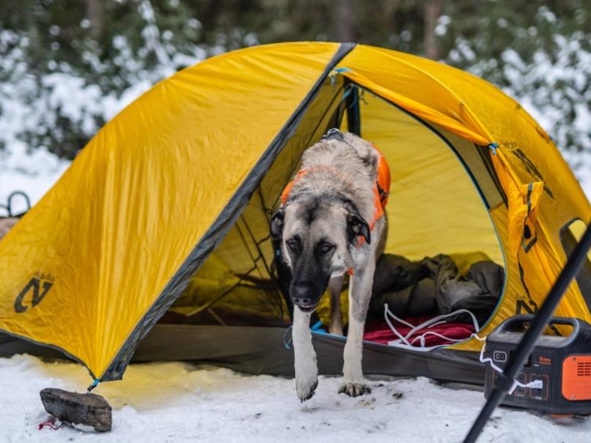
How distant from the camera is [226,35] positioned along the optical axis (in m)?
17.4

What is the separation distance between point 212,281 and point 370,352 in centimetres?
143

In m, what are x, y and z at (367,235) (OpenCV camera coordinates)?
(0.37, 0.07, 3.59)

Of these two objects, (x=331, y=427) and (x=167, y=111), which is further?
(x=167, y=111)

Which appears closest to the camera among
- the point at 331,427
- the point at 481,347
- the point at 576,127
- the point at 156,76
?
the point at 331,427

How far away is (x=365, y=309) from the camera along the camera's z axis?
3835 mm

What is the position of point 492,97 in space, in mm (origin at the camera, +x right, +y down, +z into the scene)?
(1265, -795, 4493)

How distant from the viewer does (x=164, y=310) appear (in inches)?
139

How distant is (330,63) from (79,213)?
5.82 ft

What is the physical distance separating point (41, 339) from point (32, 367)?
0.22 meters

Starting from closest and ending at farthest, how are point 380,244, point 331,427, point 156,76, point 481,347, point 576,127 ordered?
point 331,427, point 481,347, point 380,244, point 576,127, point 156,76

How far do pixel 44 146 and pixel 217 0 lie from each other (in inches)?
309

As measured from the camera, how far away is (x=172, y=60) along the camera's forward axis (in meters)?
13.4

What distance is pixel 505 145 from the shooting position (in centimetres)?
382

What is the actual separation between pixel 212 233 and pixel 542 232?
1.66 meters

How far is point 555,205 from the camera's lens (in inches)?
157

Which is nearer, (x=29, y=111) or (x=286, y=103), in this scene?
(x=286, y=103)

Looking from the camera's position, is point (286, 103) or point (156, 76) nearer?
point (286, 103)

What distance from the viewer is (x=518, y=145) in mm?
4080

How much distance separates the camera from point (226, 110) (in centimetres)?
411

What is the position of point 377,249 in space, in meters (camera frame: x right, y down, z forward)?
(0.55, 0.19, 4.67)

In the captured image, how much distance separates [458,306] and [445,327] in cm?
20

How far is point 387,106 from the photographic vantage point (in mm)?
5419
